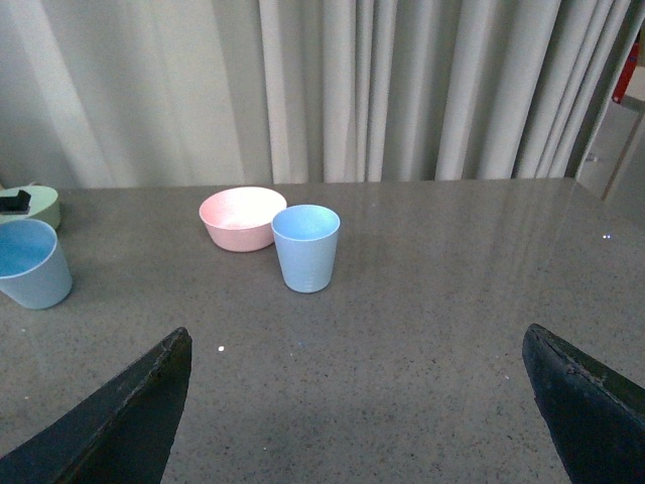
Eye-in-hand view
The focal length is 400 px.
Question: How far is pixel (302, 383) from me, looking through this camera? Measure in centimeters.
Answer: 36.5 cm

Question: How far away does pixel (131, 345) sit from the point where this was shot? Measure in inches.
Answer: 15.9 in

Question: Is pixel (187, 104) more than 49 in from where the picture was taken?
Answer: no

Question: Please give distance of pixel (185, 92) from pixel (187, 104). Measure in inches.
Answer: 0.8 in

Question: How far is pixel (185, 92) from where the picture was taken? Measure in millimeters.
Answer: 639 mm

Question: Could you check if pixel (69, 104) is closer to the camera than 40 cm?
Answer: no

